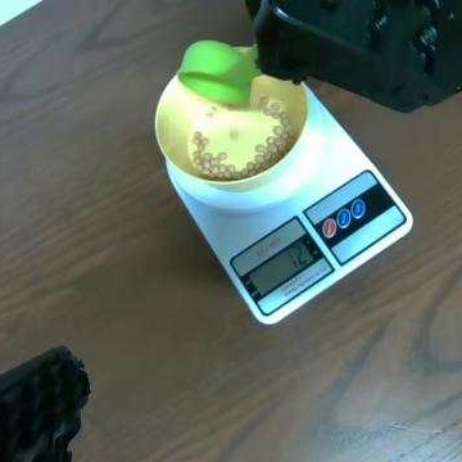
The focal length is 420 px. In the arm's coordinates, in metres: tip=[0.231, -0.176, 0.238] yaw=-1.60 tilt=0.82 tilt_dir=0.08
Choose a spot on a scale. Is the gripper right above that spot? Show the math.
Scale: pixel (295, 231)
Spot straight below the gripper: (318, 384)
Gap right in the image ≈ -0.014 m
Gap up in the image ≈ 0.119 m
Image right, in the arm's axes = (cos(yaw), sin(yaw)) = (cos(-1.60), sin(-1.60)) = (-0.029, -1.000)
Image up, in the arm's axes = (-sin(yaw), cos(yaw)) = (1.000, -0.029)
Move = gap right × image right + gap up × image up = -0.014 × (-0.029, -1.000) + 0.119 × (1.000, -0.029) = (0.119, 0.011) m
Target = tip + move = (0.231, -0.176) + (0.119, 0.011) = (0.350, -0.165) m
Distance to move = √(0.119² + 0.011²) = 0.120 m
Lined up (within 0.02 m)? 0.120 ≥ 0.02, so no
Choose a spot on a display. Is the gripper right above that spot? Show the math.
Display: pixel (295, 257)
Spot straight below the gripper: (318, 384)
Gap right in the image ≈ -0.015 m
Gap up in the image ≈ 0.099 m
Image right, in the arm's axes = (cos(yaw), sin(yaw)) = (cos(-1.60), sin(-1.60)) = (-0.029, -1.000)
Image up, in the arm's axes = (-sin(yaw), cos(yaw)) = (1.000, -0.029)
Move = gap right × image right + gap up × image up = -0.015 × (-0.029, -1.000) + 0.099 × (1.000, -0.029) = (0.099, 0.012) m
Target = tip + move = (0.231, -0.176) + (0.099, 0.012) = (0.330, -0.164) m
Distance to move = √(0.099² + 0.012²) = 0.100 m
Lined up (within 0.02 m)? 0.100 ≥ 0.02, so no
